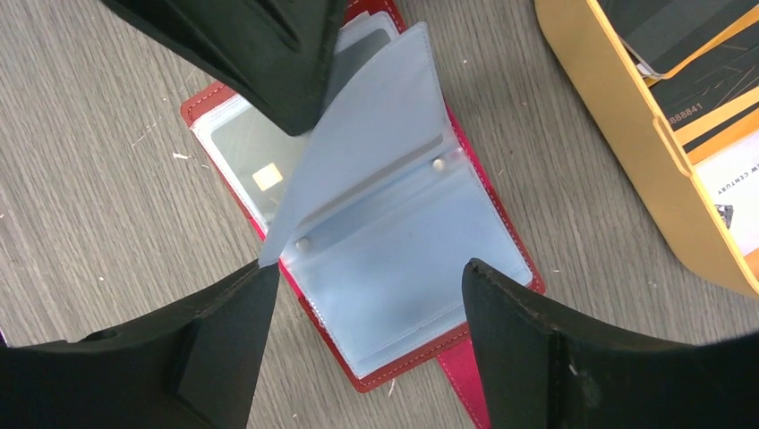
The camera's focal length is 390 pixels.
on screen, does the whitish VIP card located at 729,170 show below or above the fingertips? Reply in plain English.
The whitish VIP card located at 729,170 appears above the fingertips in the photo.
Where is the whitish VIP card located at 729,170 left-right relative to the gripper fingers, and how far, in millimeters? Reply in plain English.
The side offset from the fingertips to the whitish VIP card located at 729,170 works out to 156 mm right.
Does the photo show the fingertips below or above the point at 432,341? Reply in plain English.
The fingertips appear above the point at 432,341 in the photo.
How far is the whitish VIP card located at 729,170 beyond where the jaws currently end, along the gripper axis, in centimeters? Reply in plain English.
The whitish VIP card located at 729,170 lies ahead of the gripper tips, along the gripper axis, by 4.0 cm.
